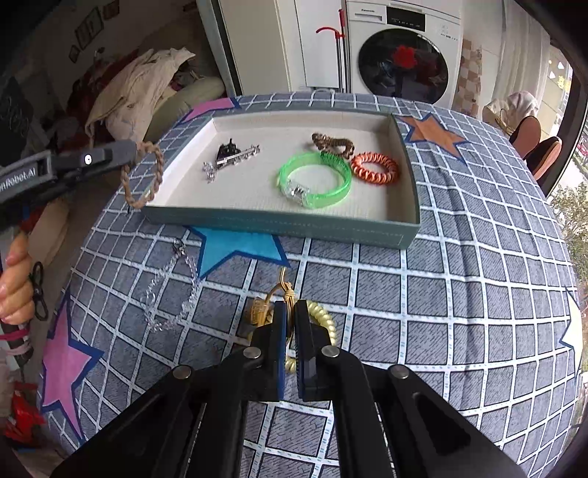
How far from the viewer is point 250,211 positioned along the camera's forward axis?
18.4 centimetres

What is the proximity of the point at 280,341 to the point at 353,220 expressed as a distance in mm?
112

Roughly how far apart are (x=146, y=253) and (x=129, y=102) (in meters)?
1.07

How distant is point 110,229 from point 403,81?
1.37m

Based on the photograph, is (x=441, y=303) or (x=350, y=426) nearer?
(x=350, y=426)

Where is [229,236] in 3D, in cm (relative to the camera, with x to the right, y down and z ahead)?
(-5.8, -1.5, 22.0)

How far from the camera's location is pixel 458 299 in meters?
0.15

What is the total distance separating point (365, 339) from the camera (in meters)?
0.15

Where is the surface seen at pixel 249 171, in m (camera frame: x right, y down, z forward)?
(-0.047, -0.098, 0.265)

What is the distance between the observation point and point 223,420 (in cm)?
4.8

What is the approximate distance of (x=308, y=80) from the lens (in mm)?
1073

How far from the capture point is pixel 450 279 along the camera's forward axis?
0.16 meters

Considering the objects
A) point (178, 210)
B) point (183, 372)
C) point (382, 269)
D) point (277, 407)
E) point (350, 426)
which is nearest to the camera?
point (350, 426)

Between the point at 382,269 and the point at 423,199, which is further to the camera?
the point at 423,199

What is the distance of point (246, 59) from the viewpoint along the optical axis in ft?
2.54

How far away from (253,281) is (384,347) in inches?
4.68

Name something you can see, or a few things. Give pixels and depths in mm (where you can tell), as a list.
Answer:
- orange coil tie (375, 167)
- brown coil tie (333, 142)
- green bangle (312, 180)
- tray (287, 224): 191 mm
- clear bead chain (173, 294)
- gold coil hair tie (323, 320)

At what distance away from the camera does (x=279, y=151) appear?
0.28m
